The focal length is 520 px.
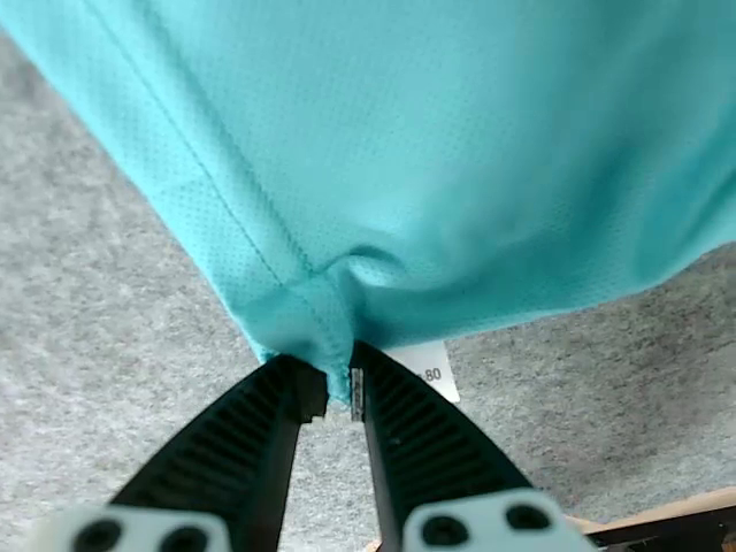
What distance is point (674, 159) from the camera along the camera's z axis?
0.110 m

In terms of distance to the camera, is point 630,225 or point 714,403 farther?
point 714,403

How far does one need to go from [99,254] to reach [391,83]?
7.5 cm

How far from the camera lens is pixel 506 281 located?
0.129m

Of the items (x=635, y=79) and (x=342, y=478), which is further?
(x=342, y=478)

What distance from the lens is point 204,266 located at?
117 millimetres

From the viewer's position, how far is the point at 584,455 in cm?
20.9

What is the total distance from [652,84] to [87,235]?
11.9cm

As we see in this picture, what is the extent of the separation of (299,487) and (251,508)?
0.131 m

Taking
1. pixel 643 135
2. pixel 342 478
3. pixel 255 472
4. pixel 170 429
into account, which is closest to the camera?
pixel 255 472

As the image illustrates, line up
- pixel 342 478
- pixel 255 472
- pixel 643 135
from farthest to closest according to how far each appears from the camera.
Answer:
1. pixel 342 478
2. pixel 643 135
3. pixel 255 472

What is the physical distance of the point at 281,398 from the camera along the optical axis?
4.16 inches

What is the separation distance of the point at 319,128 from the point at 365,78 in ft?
0.041

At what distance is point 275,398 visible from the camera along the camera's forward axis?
10.5 centimetres

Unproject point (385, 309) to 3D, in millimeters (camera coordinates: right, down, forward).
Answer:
(8, 10, 131)

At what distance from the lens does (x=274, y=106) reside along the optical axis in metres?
0.096

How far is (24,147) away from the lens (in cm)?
10.1

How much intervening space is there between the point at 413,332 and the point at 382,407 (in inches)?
1.52

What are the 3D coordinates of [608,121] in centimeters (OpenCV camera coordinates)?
(5.1, -3.0, 10.5)

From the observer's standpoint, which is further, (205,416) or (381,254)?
(381,254)

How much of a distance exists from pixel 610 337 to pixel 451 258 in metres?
0.069

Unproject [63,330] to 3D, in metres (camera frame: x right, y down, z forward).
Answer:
(-0.074, 0.016, 0.134)

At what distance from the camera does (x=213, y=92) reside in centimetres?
9.4
